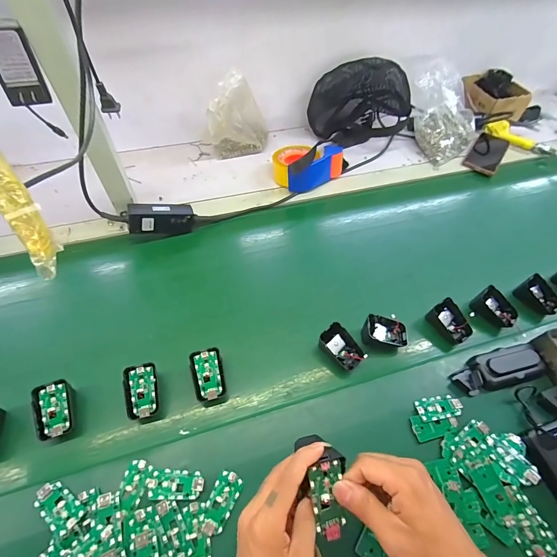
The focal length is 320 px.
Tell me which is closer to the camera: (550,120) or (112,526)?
(112,526)

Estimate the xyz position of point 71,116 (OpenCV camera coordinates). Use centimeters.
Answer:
(-29.7, -23.3, 45.7)

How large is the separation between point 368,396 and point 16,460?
47.6 cm

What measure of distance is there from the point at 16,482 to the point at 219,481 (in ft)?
0.812

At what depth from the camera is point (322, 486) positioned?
0.288m

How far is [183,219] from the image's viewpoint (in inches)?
23.93

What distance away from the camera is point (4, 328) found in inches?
21.21

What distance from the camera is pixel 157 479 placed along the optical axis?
15.26 inches

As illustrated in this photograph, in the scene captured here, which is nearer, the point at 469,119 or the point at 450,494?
the point at 450,494

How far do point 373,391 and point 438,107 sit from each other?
712 mm

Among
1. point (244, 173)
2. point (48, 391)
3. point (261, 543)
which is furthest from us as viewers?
point (244, 173)

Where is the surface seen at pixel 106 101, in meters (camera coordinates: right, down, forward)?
(-0.254, -0.261, 0.470)

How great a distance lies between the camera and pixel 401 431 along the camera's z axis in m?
0.447

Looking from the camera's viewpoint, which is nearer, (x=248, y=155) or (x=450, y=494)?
(x=450, y=494)

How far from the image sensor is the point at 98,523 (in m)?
0.356

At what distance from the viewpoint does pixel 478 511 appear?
389 millimetres

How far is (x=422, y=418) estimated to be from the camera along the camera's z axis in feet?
1.452

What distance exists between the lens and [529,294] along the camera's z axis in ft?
1.819

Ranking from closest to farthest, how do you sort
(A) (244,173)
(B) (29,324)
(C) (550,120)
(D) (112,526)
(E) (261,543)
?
1. (E) (261,543)
2. (D) (112,526)
3. (B) (29,324)
4. (A) (244,173)
5. (C) (550,120)

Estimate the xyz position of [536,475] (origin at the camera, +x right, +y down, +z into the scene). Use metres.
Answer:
(0.326, 0.248, 0.401)

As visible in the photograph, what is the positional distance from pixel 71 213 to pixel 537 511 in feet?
3.149

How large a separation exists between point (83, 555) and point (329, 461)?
0.287m

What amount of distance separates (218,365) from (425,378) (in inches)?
12.44
